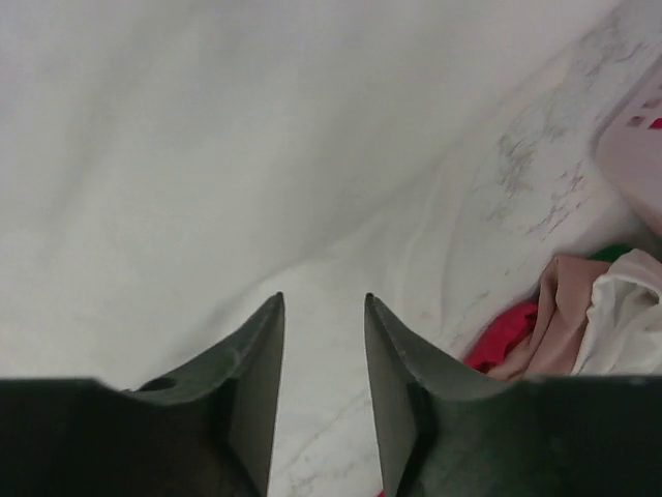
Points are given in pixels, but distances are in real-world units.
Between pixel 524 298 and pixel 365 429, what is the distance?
143 millimetres

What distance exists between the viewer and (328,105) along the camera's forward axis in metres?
0.170

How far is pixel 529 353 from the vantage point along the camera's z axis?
9.84 inches

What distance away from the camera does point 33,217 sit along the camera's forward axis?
160mm

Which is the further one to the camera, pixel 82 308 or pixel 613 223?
pixel 613 223

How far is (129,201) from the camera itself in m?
0.168

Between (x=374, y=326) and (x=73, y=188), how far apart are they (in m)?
0.130

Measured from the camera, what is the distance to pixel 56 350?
19.1 cm

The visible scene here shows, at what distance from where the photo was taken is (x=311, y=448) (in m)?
0.281

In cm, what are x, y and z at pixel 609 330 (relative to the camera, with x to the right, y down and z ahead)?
(16.6, 4.8, 23.6)

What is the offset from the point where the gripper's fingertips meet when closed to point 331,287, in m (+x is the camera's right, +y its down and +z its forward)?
(0.003, -0.001, 0.067)

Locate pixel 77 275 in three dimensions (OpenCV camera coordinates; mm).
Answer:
(-111, 12, 177)

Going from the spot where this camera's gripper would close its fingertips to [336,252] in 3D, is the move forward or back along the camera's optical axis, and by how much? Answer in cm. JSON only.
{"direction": "forward", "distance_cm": 5.8}

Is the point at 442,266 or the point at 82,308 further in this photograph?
the point at 442,266

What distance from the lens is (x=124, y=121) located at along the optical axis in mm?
153

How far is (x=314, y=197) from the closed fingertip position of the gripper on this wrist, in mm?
60

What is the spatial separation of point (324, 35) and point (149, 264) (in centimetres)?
12.3

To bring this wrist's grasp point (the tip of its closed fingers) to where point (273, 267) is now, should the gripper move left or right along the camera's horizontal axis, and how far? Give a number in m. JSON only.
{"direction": "left", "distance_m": 0.026}

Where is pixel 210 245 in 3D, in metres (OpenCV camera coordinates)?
(-0.055, -0.002, 0.187)

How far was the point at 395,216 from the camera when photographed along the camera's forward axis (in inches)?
8.09

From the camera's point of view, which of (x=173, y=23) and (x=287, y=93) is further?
(x=287, y=93)

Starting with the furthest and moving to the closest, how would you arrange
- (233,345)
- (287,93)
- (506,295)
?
(506,295) > (287,93) > (233,345)

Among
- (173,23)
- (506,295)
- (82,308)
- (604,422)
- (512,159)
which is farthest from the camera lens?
(506,295)

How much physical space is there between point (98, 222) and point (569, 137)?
0.235 m

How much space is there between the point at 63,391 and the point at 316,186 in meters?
0.159

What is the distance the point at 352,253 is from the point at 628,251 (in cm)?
18.9

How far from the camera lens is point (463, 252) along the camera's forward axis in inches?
9.14
